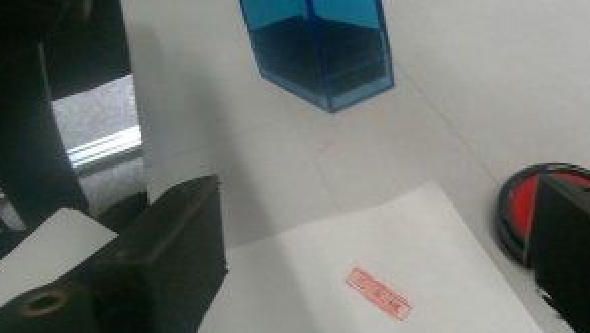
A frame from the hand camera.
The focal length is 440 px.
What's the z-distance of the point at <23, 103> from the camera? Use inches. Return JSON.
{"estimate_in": 15.6}

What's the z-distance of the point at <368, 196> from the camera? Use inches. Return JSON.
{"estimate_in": 10.1}

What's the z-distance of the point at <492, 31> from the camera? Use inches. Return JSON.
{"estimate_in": 13.4}

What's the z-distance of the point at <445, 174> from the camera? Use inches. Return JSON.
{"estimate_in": 10.2}

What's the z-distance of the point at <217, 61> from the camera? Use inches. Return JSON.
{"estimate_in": 14.7}

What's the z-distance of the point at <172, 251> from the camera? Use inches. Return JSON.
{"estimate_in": 3.0}

